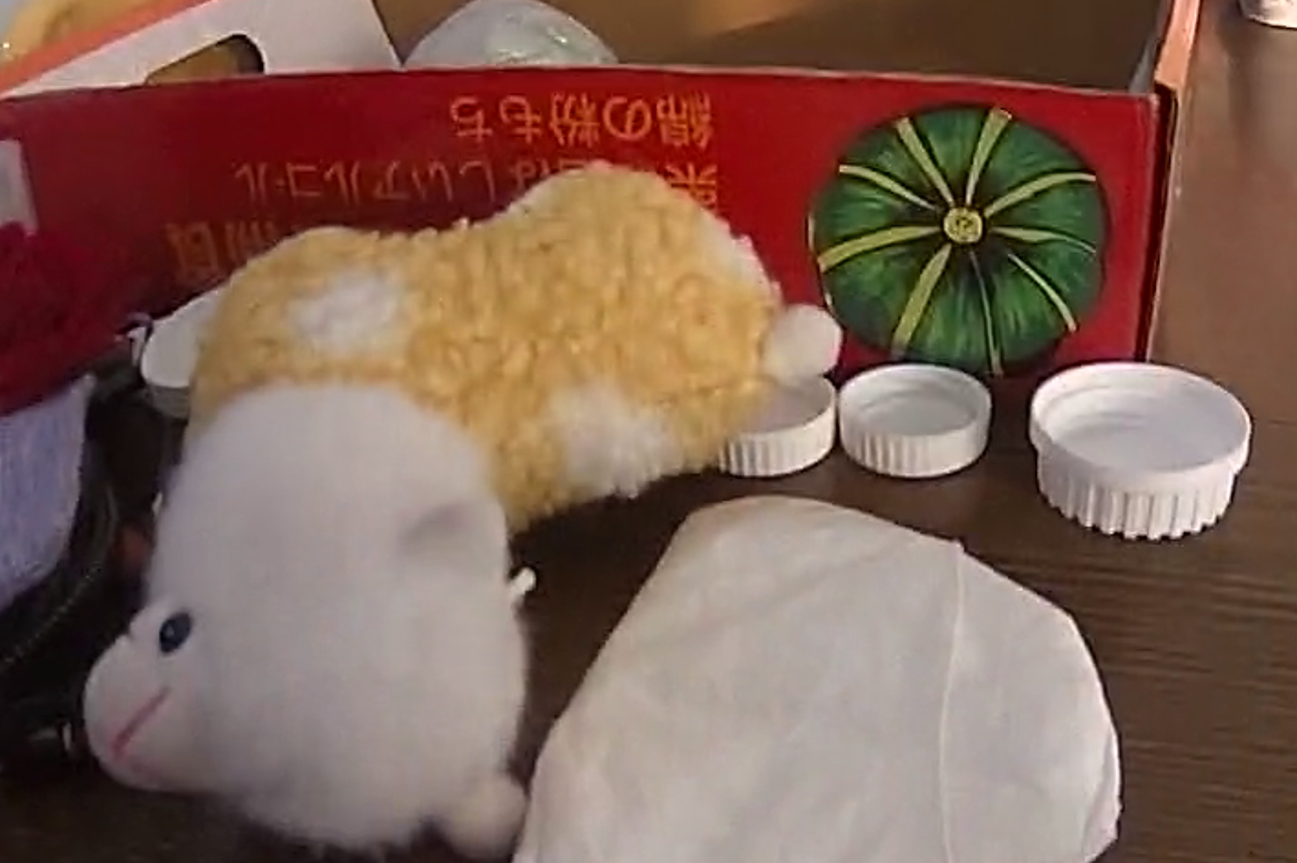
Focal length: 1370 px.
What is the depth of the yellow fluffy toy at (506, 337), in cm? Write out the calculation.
Real size ≈ 5.0 cm
Edges: (480, 221), (548, 515)
Apparent size = √((548 - 480)² + (515 - 221)²) = 302 px
Depth = focal length · real size / apparent size = 1370 · 5.0 / 302 = 22.7 cm
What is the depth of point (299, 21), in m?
0.455
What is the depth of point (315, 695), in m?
0.157
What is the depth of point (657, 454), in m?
0.223
